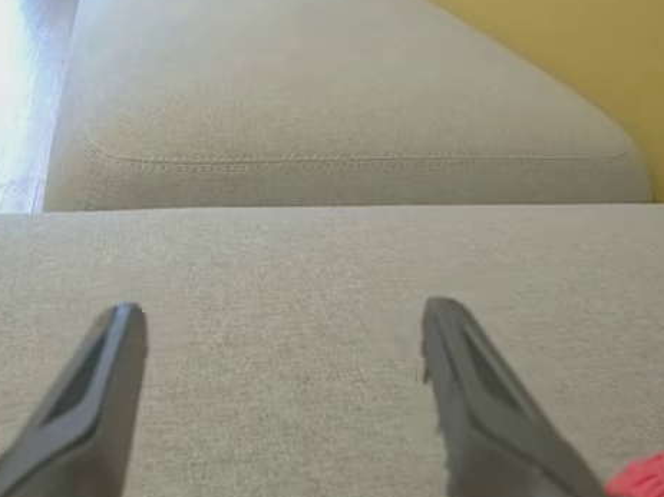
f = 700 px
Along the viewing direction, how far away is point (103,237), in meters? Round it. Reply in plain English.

Along the camera's viewing axis, point (103,237) is 0.37 meters out.

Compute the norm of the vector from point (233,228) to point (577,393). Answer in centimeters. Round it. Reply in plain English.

Measured point to point, point (233,228) and point (577,393) are 20 centimeters apart.

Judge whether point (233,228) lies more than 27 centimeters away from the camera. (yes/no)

Yes

